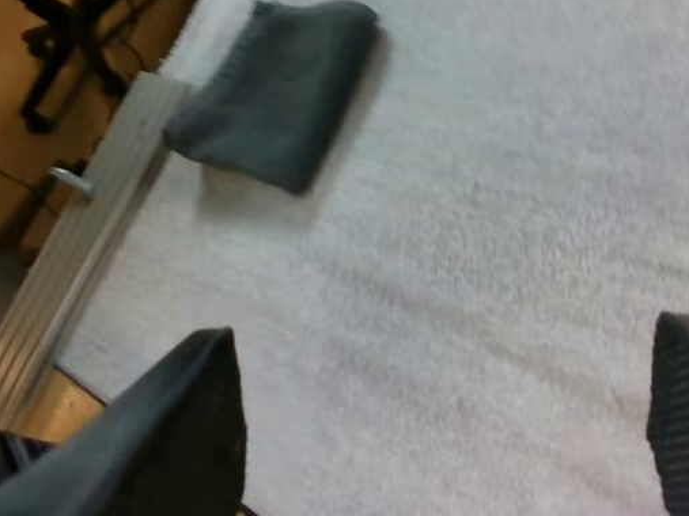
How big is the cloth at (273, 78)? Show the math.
Real span: about 13.6 cm
Opposite edges: (232, 169), (307, 7)
Span in pixels = sqrt((307 - 232)^2 + (169 - 7)^2) = 179 px
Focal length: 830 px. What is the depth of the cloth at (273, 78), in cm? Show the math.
Depth = focal length * real span / span in pixels = 830 * 13.6 / 179 = 63.1 cm
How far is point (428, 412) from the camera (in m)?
0.46
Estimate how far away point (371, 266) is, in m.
0.52
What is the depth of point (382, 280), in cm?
51.4
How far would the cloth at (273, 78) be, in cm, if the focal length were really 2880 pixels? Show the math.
Depth = focal length * real span / span in pixels = 2880 * 13.6 / 179 = 218.8 cm
